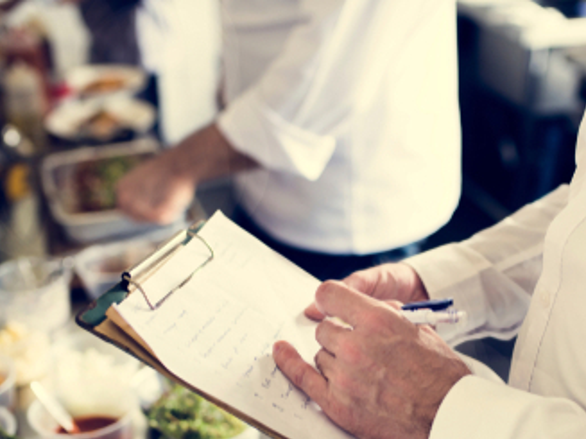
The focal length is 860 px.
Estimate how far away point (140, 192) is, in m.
1.027
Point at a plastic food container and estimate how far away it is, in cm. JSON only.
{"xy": [70, 196], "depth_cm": 118.5}
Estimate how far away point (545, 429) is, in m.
0.517
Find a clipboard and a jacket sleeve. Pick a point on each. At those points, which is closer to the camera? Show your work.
Clipboard: at (140, 350), depth ~ 54.3 cm
Jacket sleeve: at (491, 271), depth ~ 70.2 cm
Comparison: 54.3 < 70.2
Answer: clipboard
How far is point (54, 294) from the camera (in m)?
0.937
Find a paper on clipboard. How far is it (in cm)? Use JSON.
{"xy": [248, 371], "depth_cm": 56.7}
